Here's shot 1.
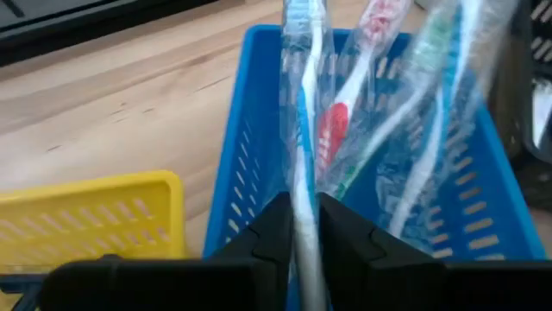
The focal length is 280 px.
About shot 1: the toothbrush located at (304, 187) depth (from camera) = 3.6 inches.
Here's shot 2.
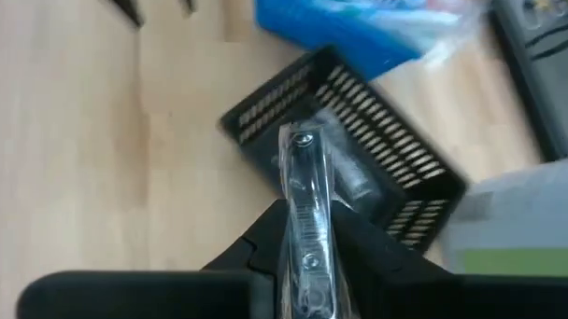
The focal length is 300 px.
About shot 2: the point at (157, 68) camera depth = 9.7 inches.
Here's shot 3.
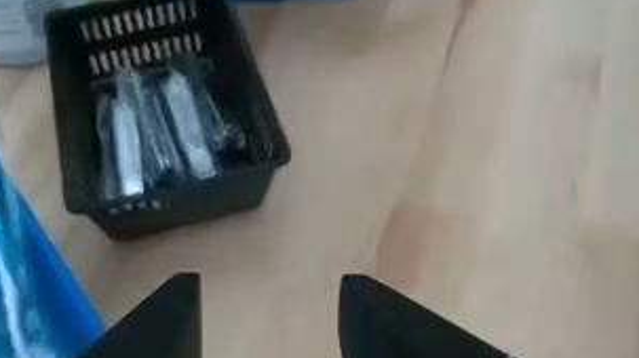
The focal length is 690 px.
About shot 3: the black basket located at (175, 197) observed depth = 12.9 inches.
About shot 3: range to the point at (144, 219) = 13.4 inches.
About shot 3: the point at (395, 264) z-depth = 14.3 inches.
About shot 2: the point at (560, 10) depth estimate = 72.2 inches.
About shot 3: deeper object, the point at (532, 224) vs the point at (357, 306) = The point at (532, 224).
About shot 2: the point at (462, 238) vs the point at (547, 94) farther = The point at (547, 94).
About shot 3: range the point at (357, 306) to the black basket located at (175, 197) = 9.6 inches.
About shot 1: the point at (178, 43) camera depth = 8.9 inches.
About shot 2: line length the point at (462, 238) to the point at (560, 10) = 95.0 inches.
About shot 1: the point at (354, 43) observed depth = 5.1 inches.
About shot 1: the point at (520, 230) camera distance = 3.8 inches.
